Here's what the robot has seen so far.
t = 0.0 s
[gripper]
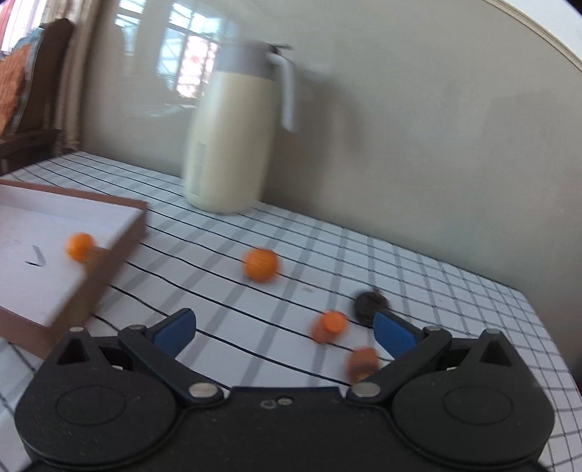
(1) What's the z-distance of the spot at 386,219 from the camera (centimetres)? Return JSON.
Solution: {"result_cm": 49.8}
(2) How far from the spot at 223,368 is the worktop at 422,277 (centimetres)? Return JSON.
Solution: {"result_cm": 33.4}
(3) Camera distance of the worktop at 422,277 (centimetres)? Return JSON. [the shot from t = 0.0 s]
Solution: {"result_cm": 39.6}
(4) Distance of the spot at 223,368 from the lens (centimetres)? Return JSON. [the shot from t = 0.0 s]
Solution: {"result_cm": 18.8}
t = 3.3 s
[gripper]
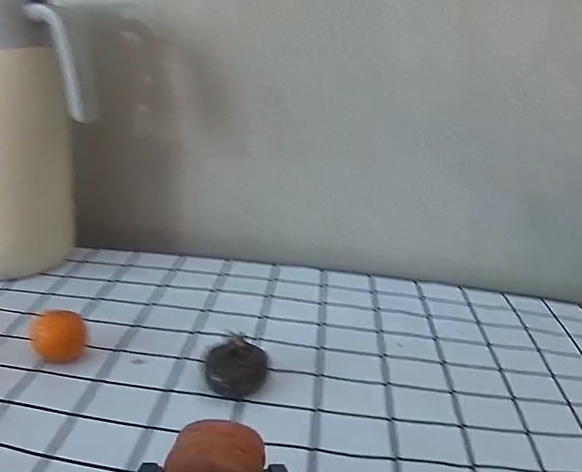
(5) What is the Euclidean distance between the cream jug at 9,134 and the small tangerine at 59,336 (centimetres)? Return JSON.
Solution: {"result_cm": 21.1}
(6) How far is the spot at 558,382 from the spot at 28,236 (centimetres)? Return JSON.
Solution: {"result_cm": 47.2}
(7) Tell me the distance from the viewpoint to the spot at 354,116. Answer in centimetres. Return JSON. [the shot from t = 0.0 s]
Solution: {"result_cm": 44.4}
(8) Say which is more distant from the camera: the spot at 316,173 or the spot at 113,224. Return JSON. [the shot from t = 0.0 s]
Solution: {"result": "spot at 316,173"}
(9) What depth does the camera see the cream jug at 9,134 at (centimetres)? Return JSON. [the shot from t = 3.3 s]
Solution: {"result_cm": 44.8}
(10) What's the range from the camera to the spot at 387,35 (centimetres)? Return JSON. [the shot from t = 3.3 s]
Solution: {"result_cm": 53.3}
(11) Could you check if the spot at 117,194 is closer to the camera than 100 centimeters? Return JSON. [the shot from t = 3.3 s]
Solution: {"result": true}
